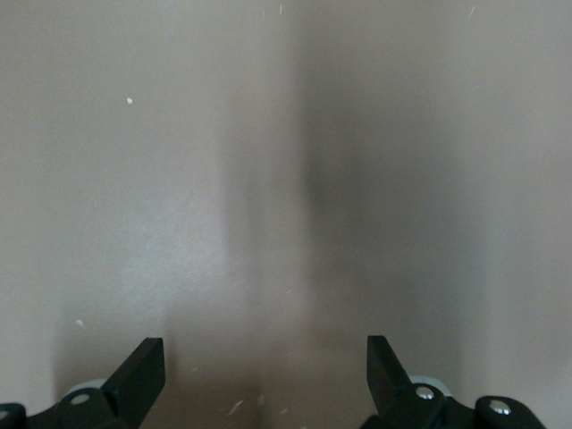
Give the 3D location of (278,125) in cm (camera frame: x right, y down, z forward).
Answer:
(-0.9, -8.1, 30.1)

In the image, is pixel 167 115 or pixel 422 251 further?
pixel 422 251

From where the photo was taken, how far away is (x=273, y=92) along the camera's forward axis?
0.299 metres

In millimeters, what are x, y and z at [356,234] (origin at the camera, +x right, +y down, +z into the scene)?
(60, 15, 311)

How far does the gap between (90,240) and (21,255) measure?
2.20 inches

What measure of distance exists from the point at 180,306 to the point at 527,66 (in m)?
0.384

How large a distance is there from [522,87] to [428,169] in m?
0.119

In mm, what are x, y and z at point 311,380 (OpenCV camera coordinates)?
(21, 147, 312)

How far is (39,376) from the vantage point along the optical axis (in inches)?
11.37

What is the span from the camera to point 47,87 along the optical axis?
0.919ft

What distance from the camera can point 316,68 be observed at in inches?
11.88

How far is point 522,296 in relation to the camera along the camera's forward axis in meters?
0.328

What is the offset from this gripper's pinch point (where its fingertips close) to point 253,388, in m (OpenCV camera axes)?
(-0.021, 0.089, 0.143)

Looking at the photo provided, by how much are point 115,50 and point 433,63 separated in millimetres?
275

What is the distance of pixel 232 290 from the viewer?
0.993ft

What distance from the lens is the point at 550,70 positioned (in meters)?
0.322

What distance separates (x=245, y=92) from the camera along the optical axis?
29.7 cm

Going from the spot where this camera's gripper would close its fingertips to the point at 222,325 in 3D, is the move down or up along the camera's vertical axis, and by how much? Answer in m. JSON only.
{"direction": "down", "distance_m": 0.032}

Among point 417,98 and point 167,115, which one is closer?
point 167,115

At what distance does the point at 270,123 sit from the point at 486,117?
7.89 inches

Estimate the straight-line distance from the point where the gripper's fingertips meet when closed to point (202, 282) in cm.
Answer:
15.0

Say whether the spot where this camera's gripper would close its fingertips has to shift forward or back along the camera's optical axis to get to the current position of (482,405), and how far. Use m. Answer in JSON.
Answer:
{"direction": "back", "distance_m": 0.062}

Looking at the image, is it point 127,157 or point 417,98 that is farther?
point 417,98

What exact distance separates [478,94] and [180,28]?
0.889 ft

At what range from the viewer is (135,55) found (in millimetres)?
286
